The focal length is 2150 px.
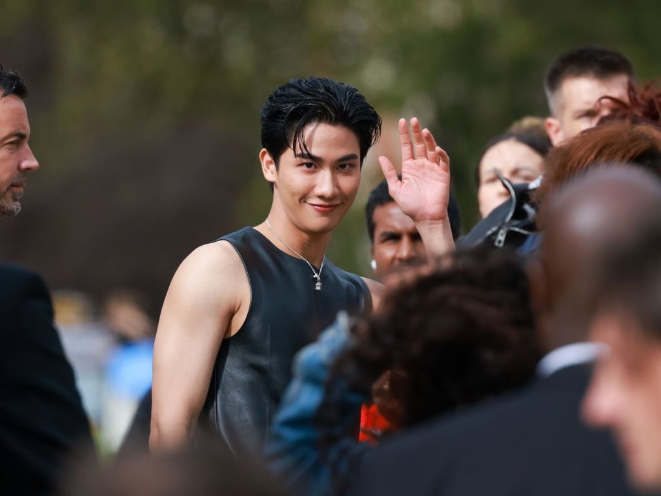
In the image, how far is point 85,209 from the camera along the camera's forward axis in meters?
54.2

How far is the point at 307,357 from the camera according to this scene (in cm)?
430

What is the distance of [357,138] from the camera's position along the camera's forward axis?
25.8ft

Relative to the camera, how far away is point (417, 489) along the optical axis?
11.8 feet

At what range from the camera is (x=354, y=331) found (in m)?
4.36

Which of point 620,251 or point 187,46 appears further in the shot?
point 187,46

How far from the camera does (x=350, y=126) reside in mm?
7816

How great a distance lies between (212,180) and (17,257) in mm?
7111

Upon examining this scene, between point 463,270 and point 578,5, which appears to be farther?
point 578,5

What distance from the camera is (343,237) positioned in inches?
1005

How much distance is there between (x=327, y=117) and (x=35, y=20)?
29446 millimetres

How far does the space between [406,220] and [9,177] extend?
3.17 m

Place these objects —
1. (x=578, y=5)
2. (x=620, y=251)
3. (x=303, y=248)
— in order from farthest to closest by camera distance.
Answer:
(x=578, y=5) → (x=303, y=248) → (x=620, y=251)

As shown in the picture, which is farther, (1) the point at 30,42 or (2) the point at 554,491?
(1) the point at 30,42

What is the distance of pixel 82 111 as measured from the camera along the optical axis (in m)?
39.9

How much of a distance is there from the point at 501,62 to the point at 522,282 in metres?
20.1

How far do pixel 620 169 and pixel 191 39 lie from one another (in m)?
29.5

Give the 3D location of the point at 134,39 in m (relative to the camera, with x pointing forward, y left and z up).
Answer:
(32.81, 2.99, 3.19)

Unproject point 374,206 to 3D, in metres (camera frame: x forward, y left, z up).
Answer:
(10.67, -0.22, 0.21)

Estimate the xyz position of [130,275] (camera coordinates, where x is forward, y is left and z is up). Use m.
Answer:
(55.25, 5.14, -0.71)

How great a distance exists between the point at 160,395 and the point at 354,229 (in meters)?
18.3

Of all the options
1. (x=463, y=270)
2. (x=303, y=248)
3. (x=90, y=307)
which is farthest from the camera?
(x=90, y=307)

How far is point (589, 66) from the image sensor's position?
11125 millimetres
